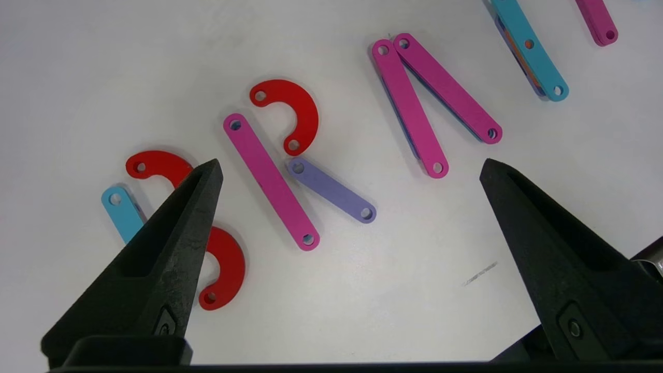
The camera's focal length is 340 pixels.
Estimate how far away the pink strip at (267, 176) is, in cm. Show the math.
Real span ≈ 13.1 cm
Endpoints: (229, 115), (313, 249)
Apparent span = √((313 - 229)² + (249 - 115)²) = 158 px
Depth = focal length × real span / apparent span = 340 × 13.1 / 158 = 28.2 cm
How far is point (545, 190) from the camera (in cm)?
31.3
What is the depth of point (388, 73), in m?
0.288
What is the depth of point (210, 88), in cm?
28.4
